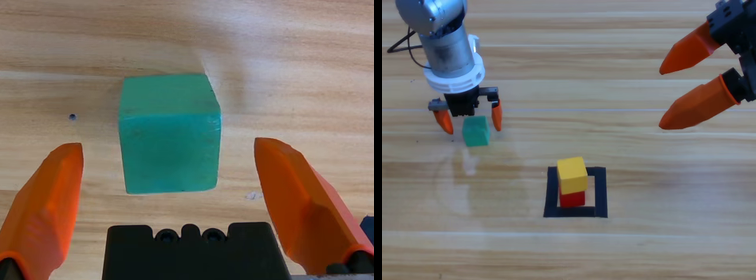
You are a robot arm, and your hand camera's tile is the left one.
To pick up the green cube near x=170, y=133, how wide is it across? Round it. roughly 4 centimetres
